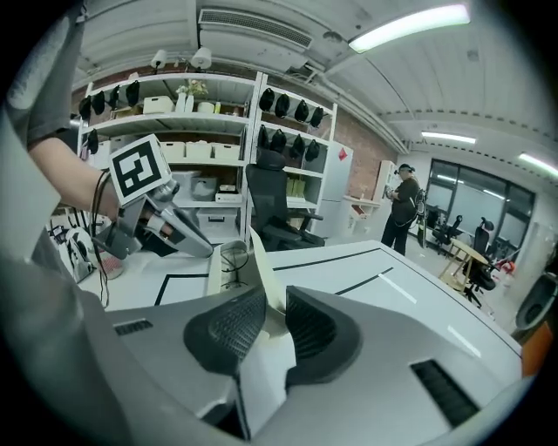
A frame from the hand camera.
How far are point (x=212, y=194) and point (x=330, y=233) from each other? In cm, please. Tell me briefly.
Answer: About 186 centimeters.
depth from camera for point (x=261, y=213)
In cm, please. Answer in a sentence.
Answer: That's 97 centimeters.
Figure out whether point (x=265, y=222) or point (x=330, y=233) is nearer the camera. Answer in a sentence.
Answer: It's point (x=265, y=222).
